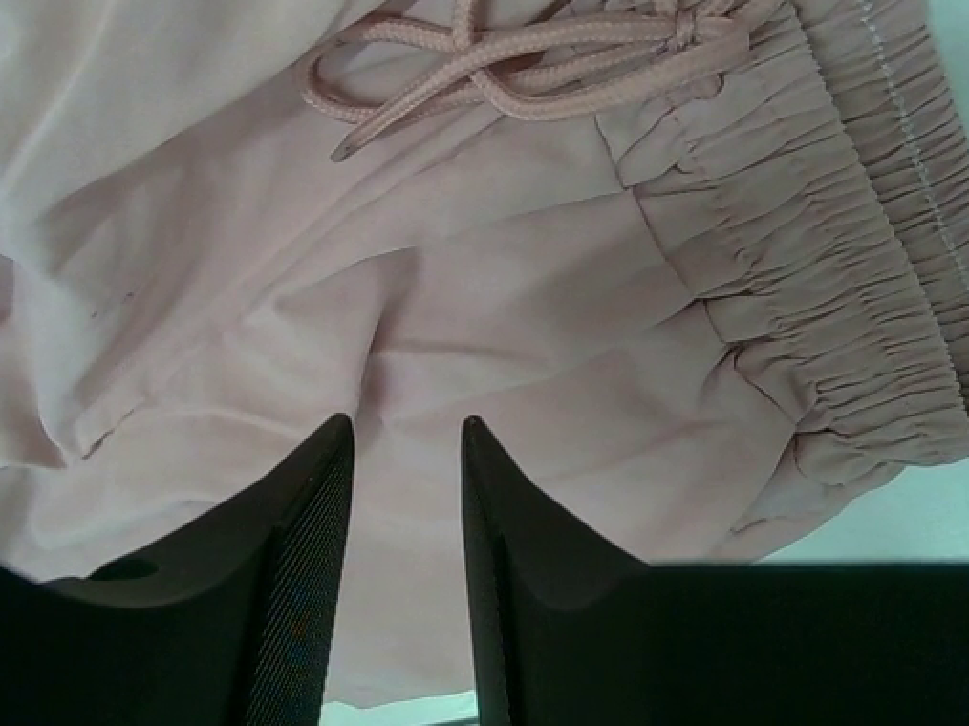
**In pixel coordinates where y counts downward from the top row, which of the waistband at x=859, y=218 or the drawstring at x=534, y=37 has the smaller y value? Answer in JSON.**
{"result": "the drawstring"}

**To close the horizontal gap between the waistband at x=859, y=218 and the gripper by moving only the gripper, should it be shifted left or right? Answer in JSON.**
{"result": "right"}

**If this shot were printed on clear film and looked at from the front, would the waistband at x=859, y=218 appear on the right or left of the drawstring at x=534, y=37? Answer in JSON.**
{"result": "right"}

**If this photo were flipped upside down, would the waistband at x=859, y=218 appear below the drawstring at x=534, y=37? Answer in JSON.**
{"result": "no"}

